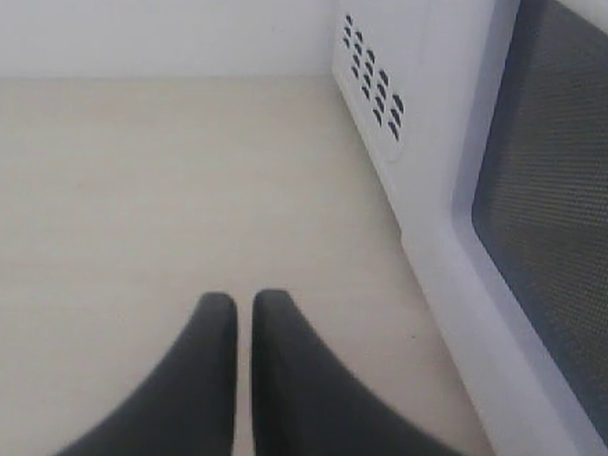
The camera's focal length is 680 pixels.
From where the picture was taken, the spot at pixel (84, 232) is about 45cm away.
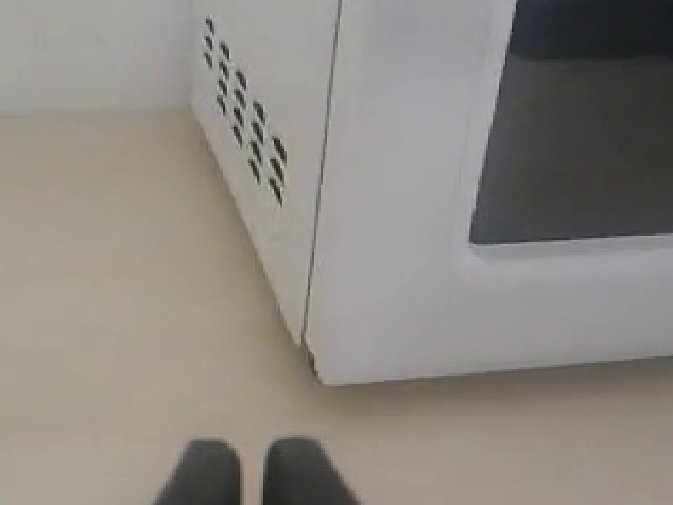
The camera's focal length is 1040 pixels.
From where the picture was taken, the spot at pixel (616, 134) is about 41cm away.
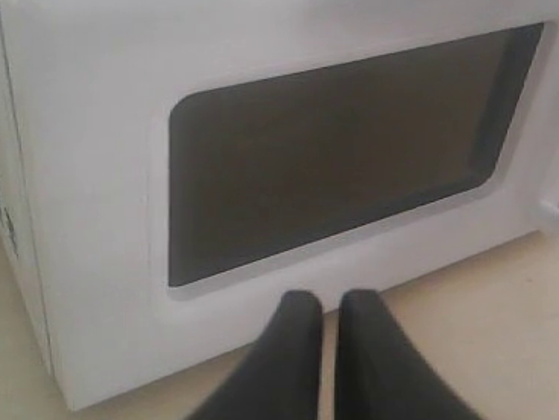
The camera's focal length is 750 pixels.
From where the picture was taken, the spot at pixel (135, 239) is about 35cm away.
